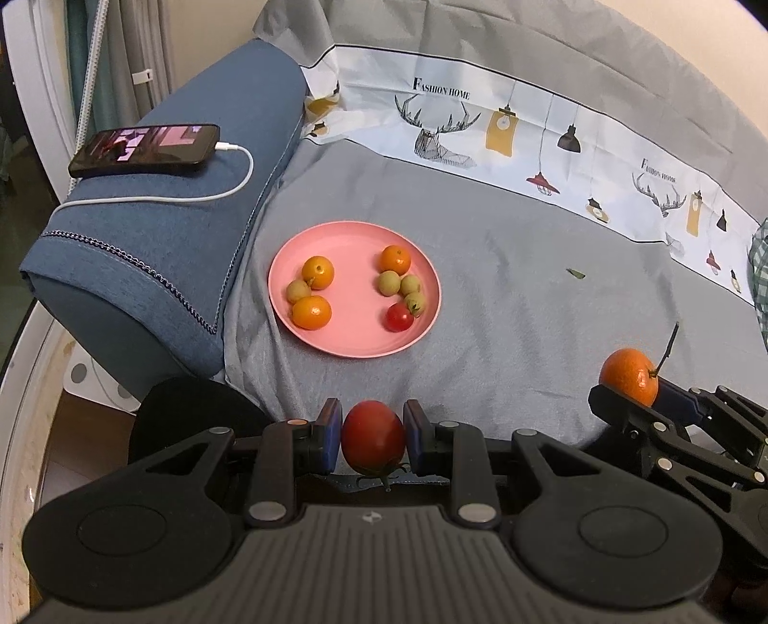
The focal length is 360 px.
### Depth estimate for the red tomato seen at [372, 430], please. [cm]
12.3 cm

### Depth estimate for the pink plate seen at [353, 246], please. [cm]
46.0 cm

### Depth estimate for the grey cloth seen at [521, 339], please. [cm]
43.4 cm

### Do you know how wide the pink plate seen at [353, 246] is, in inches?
7.9 in

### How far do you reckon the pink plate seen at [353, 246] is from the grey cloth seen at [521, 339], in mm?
250 mm

